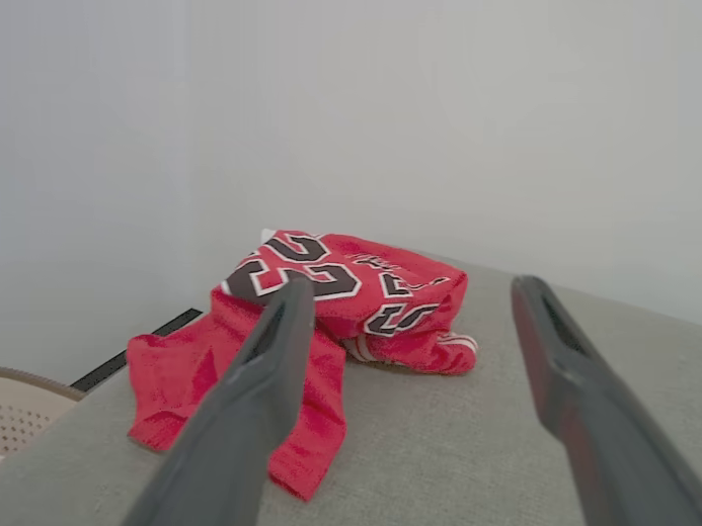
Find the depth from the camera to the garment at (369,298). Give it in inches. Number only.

13

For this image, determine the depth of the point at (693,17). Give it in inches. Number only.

19

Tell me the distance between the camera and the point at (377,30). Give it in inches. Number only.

25

